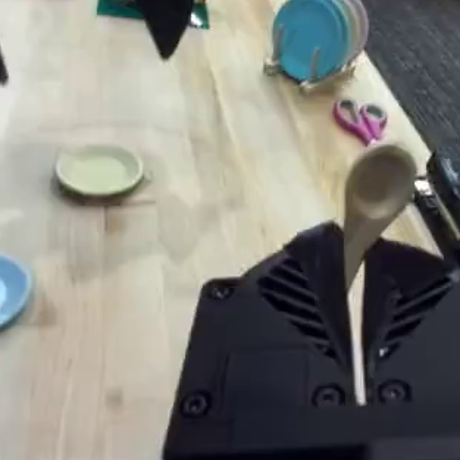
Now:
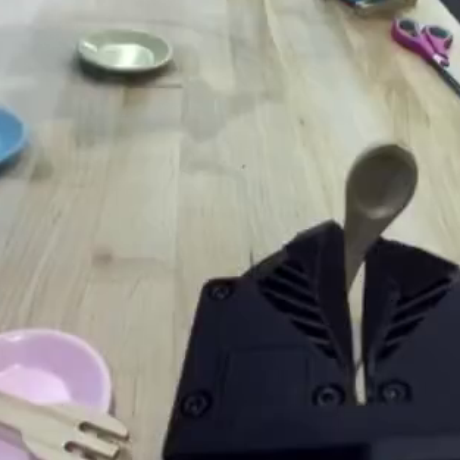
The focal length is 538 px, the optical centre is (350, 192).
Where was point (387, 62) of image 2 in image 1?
[331, 150]
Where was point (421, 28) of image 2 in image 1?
[359, 109]
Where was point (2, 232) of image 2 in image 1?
[26, 385]
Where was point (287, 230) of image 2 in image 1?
hidden
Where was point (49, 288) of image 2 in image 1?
[76, 436]
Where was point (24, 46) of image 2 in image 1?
[3, 168]
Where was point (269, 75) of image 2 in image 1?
[229, 179]
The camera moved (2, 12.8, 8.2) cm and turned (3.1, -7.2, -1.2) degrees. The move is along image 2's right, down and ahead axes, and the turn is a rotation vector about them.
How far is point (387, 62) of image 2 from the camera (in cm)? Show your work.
In image 1: (331, 150)
Lens distortion: small
With the camera's turn undone = (331, 150) rotated by (-3.1, 7.2, 1.2) degrees = (399, 179)
Parallax in y = 179 - 62 = 117 px
Pixels from centre = 179 - 192 = -13 px
Depth = (focal length * move down - pixels from centre * move ahead) / parallax = (538 * 12.8 - (-13) * 8.2) / 117 = (6886.4 - (-106.6)) / 117 = 6993 / 117 = 59.8 cm
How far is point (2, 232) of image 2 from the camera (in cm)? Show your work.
In image 1: (26, 385)
Lens distortion: small
With the camera's turn undone = (26, 385) rotated by (-3.1, 7.2, 1.2) degrees = (103, 399)
Parallax in y = 399 - 232 = 167 px
Pixels from centre = 399 - 192 = 207 px
Depth = (focal length * move down - pixels from centre * move ahead) / parallax = (538 * 12.8 - 207 * 8.2) / 167 = (6886.4 - 1697.4) / 167 = 5189 / 167 = 31.1 cm
